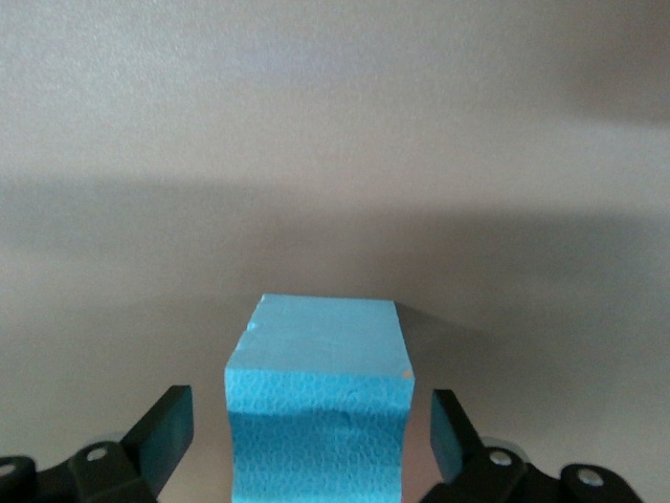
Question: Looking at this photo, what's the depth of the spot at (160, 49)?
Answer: 0.154 m

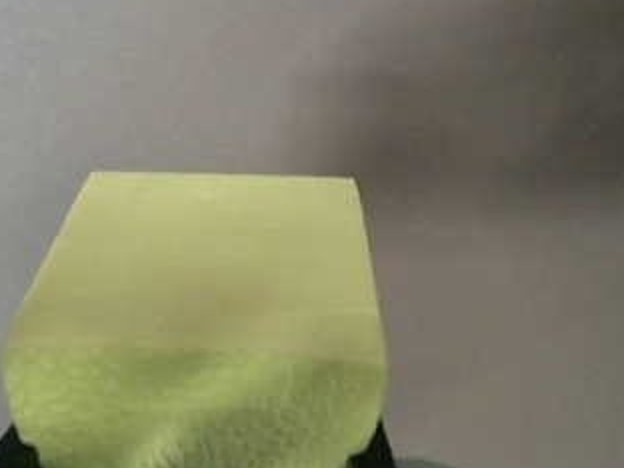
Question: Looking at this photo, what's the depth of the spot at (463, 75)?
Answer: 0.241 m

